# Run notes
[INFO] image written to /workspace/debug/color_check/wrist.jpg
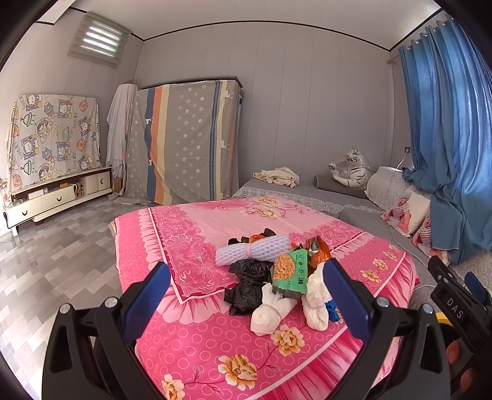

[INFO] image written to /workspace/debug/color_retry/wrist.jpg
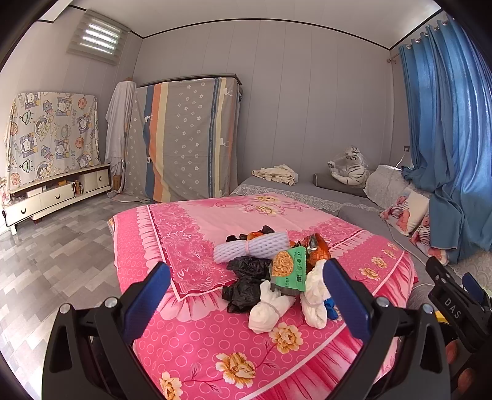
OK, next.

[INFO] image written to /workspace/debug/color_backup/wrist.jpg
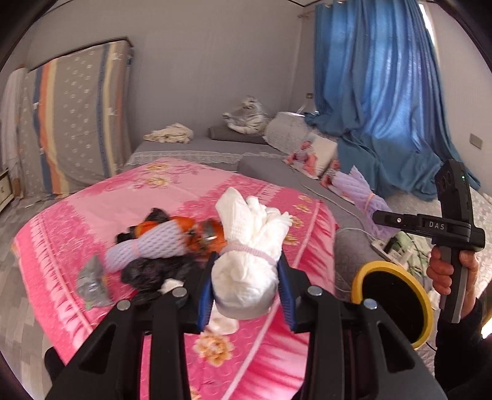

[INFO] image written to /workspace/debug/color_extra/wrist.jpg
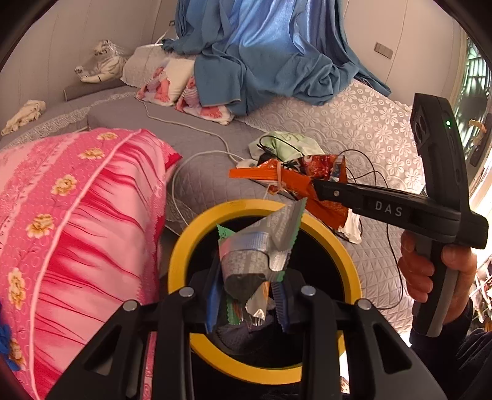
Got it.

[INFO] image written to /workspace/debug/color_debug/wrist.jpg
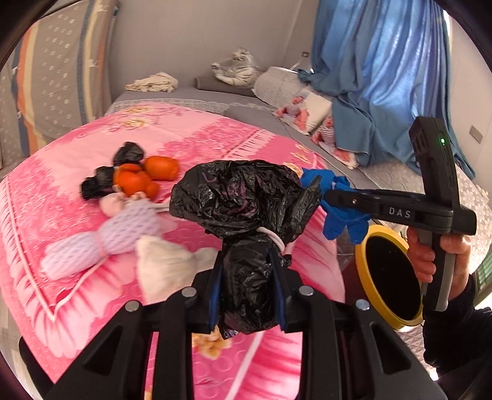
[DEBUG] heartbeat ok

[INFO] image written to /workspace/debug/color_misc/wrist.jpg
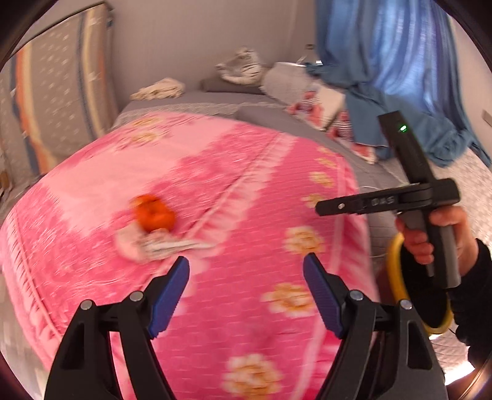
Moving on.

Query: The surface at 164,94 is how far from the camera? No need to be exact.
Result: ~1.4 meters
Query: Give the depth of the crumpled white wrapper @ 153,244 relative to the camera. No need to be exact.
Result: ~0.2 meters
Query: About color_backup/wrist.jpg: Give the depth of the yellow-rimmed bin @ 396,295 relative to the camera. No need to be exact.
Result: ~0.4 meters
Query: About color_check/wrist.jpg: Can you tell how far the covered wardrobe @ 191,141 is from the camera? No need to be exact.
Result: ~2.1 meters
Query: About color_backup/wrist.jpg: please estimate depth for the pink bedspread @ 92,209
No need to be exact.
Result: ~0.4 meters
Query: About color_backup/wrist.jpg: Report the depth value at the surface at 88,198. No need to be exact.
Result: ~0.4 meters
